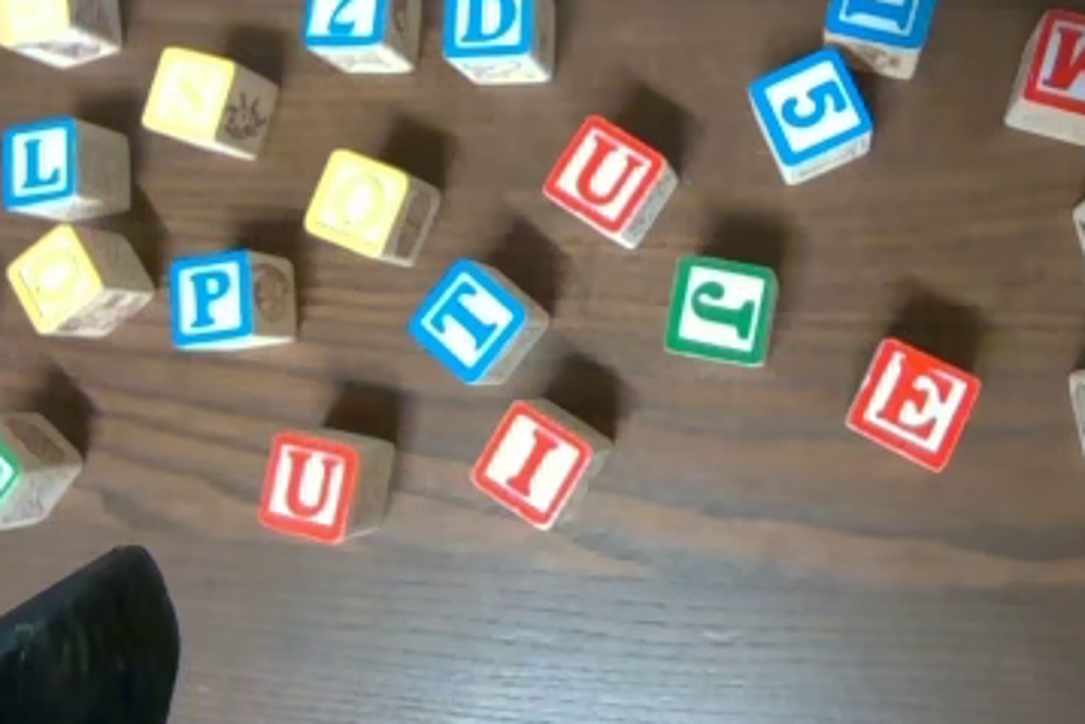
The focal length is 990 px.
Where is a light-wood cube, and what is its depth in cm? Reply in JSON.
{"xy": [77, 277], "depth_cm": 34.3}
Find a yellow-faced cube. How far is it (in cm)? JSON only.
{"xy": [210, 98], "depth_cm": 34.3}
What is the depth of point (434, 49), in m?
0.363
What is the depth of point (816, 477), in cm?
31.7
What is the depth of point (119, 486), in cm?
36.2
